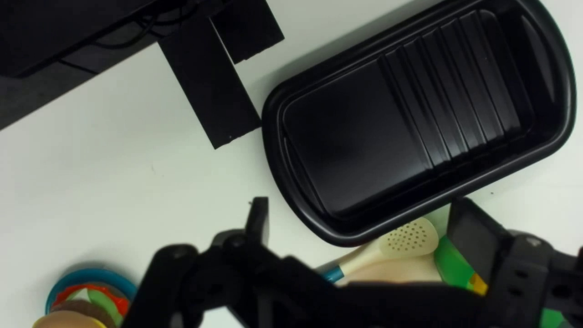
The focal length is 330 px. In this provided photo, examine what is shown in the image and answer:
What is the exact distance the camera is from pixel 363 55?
0.278 metres

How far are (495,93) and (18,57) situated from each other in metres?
0.417

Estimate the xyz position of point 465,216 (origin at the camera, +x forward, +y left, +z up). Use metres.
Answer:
(0.143, -0.074, -0.022)

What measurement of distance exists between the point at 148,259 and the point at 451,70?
12.96 inches

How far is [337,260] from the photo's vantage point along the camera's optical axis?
1.064 ft

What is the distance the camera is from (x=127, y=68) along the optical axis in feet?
0.966

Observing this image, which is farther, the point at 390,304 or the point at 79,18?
the point at 79,18

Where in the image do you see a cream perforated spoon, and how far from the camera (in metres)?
(409,237), 0.315 metres

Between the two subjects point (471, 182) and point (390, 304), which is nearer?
point (390, 304)

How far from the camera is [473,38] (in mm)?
289

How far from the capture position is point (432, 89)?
0.296 metres

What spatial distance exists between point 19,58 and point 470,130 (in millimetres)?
400

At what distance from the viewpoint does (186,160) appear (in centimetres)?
30.7

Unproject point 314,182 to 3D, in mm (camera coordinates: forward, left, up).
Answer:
(304, -19, -16)

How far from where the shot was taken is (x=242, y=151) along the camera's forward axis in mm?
307

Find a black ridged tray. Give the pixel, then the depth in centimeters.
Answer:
(355, 141), 30.1 centimeters

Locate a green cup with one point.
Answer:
[452, 262]

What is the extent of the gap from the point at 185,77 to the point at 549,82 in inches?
12.06

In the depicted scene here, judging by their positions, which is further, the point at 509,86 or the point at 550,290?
the point at 509,86

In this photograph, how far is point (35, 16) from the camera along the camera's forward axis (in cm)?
28.4

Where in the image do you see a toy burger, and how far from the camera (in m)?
(84, 304), 0.282 m
